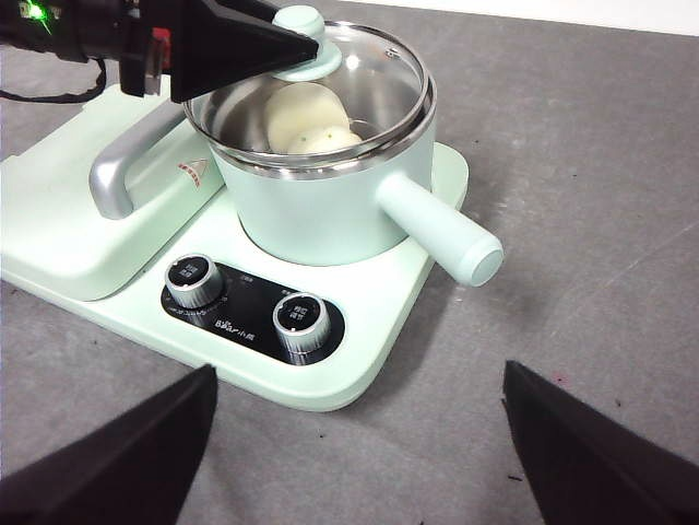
Input: What depth does the camera see the griddle lid at x=64, y=218 at?
Output: 353mm
Input: Which is closest to the camera between the buns at x=306, y=123 and the table at x=612, y=164?
Output: The buns
Input: How much distance separates the camera from the black control panel at x=250, y=311?
Output: 325mm
Input: Of the surface at x=30, y=272 and the surface at x=570, y=223, which has the smaller depth?
Output: The surface at x=30, y=272
